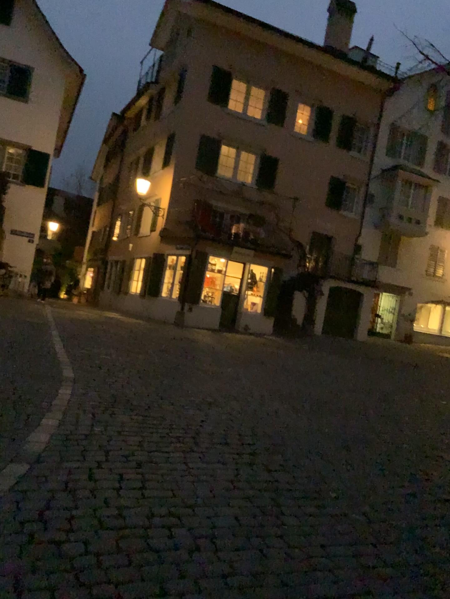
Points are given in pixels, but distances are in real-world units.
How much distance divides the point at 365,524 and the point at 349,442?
5.76ft

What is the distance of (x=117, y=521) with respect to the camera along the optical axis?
2.71 metres

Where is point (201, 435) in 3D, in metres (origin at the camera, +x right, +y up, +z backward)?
(-0.20, -1.29, -4.51)

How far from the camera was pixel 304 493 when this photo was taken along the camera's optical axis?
3523 mm

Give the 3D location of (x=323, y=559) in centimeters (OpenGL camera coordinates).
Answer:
(53, -144, -269)

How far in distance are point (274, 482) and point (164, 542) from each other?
4.19 ft

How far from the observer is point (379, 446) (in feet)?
16.0

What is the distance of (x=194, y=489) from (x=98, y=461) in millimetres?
729

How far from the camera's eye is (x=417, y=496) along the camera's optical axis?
377 centimetres

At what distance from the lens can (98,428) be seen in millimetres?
4227

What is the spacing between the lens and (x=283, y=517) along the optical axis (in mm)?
3105

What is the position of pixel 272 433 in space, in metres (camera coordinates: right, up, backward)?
(0.47, -1.37, -4.90)

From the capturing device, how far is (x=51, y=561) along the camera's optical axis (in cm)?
228

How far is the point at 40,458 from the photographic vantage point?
3.41 metres

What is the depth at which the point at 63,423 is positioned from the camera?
4203 millimetres
